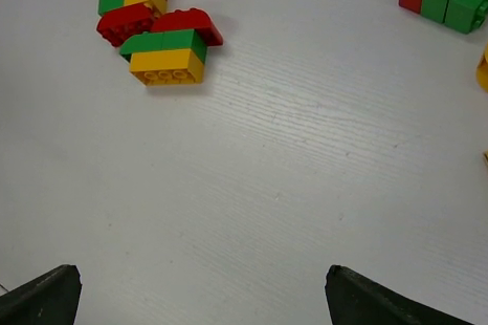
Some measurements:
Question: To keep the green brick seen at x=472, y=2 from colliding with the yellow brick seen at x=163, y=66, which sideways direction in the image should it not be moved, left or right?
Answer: left

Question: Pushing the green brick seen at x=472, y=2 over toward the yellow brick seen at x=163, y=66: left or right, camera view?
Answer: left

